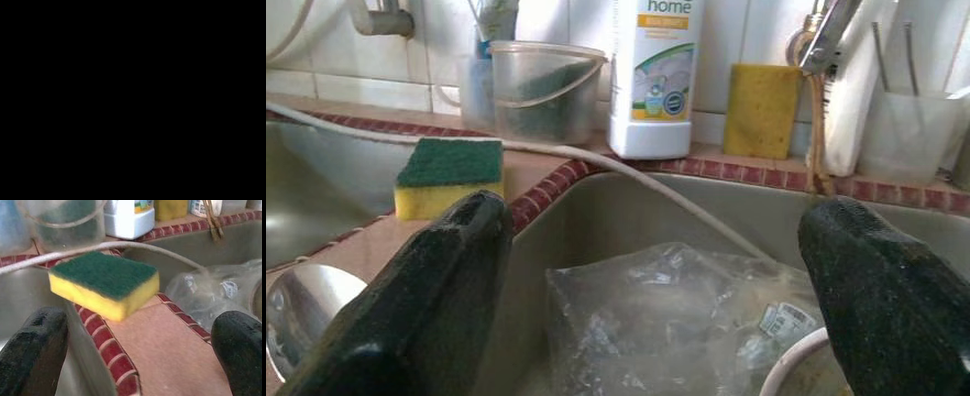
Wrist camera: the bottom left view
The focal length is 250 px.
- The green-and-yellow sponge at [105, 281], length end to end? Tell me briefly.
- It's 11 centimeters long.
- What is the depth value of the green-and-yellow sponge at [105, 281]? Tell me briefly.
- I'd say 24 centimeters.
